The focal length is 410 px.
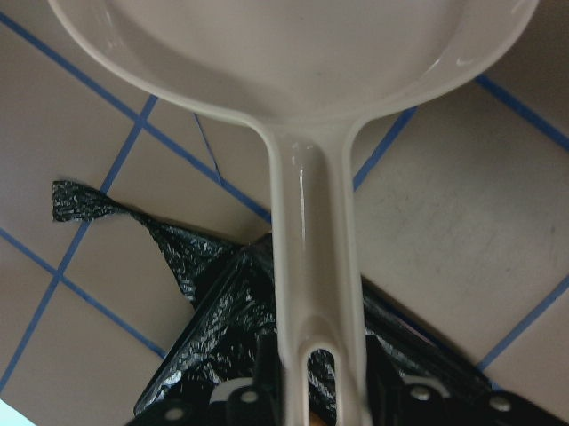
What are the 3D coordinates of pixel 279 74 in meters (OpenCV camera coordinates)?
(-0.004, -0.072, 0.211)

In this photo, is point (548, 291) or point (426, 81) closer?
point (426, 81)

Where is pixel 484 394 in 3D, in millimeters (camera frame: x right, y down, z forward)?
(53, 49, 111)

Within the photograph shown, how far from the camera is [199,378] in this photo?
0.458 metres

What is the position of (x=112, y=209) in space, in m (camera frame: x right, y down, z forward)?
(-0.211, -0.007, 0.498)

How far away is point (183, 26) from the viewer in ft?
0.679

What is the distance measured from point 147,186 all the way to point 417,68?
362mm

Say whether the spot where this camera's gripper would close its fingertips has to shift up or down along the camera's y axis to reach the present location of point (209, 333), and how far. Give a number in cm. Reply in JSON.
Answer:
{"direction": "down", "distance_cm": 7.2}

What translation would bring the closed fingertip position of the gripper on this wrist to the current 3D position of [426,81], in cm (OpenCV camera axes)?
(5.3, -12.0, 3.3)

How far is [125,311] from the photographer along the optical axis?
529mm

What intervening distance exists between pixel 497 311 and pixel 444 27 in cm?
34.4

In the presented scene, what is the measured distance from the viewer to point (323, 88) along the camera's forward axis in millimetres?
212

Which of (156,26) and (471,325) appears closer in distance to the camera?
(156,26)

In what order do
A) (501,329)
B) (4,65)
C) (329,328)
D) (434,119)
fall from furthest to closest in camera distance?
(4,65) → (501,329) → (434,119) → (329,328)

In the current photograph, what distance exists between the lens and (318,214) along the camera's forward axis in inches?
6.07

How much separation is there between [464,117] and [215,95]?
299mm

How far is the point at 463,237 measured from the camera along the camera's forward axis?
0.435 metres

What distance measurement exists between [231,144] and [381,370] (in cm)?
36.2

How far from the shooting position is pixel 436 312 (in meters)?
0.458

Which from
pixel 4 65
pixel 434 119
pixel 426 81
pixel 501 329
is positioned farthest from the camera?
pixel 4 65

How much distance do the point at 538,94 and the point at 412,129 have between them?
0.120m

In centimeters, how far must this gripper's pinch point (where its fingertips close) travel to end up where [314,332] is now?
2.2

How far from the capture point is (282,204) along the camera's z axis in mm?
152

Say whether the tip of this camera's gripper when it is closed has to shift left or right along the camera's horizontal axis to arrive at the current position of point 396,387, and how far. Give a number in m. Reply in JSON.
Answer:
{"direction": "right", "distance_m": 0.019}

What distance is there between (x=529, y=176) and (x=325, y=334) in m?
0.359

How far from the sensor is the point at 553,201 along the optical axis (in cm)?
41.2

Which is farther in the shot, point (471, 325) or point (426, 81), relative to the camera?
point (471, 325)
